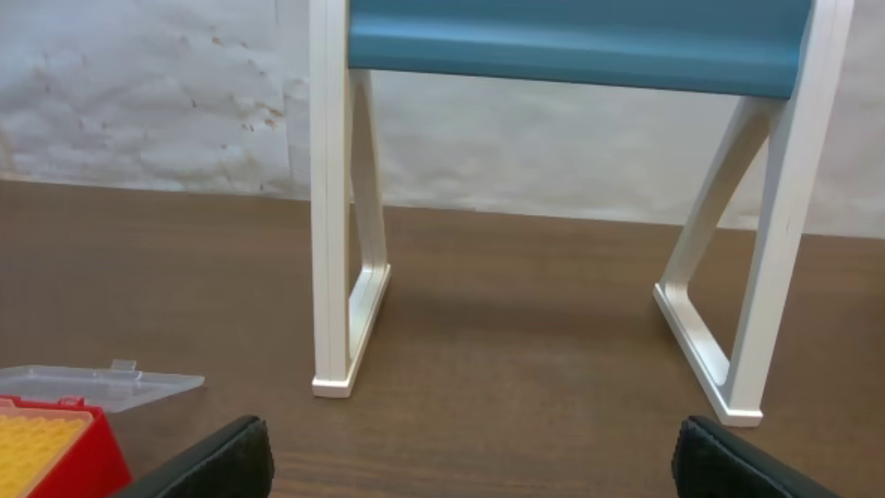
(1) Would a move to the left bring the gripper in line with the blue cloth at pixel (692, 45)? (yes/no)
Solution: No.
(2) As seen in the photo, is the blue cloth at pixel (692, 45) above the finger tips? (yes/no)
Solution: Yes.
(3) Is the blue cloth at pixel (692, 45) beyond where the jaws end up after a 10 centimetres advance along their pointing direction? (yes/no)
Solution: Yes.
